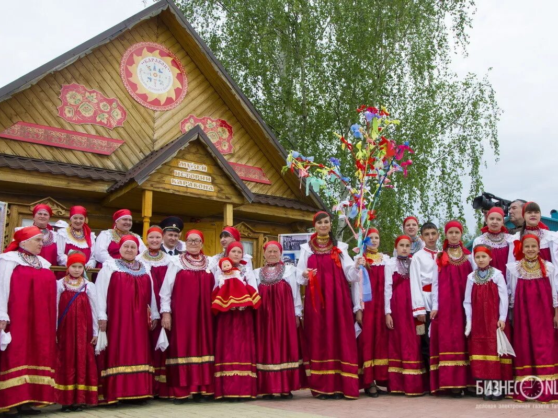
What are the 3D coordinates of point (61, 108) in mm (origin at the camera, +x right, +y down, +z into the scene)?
(-4093, -1894, 10260)

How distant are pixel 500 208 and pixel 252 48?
12.0m

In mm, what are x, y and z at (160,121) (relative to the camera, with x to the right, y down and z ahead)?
(-2536, -1871, 11653)

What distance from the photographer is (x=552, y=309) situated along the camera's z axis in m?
5.84

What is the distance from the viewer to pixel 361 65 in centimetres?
1633

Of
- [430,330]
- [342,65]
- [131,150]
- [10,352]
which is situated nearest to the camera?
[10,352]

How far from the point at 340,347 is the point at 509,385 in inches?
72.5

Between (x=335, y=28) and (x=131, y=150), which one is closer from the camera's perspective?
(x=131, y=150)

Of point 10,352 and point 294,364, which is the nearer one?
point 10,352

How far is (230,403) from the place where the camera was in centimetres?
605

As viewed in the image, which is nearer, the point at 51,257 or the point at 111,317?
the point at 111,317

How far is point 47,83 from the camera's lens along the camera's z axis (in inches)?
402

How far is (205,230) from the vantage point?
1226 centimetres

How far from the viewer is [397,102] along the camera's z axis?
16990mm

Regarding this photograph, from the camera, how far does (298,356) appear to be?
655 cm

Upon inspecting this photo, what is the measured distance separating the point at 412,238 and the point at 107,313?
12.9 ft

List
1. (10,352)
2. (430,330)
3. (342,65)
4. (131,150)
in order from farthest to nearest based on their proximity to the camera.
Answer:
(342,65)
(131,150)
(430,330)
(10,352)

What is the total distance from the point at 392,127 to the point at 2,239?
11936mm

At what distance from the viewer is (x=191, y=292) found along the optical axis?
6366mm

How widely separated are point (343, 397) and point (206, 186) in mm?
5487

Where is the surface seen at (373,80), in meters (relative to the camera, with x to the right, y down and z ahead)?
(2.77, -3.78, 16.08)

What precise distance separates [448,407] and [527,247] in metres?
1.90

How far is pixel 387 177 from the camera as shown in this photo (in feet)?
23.7
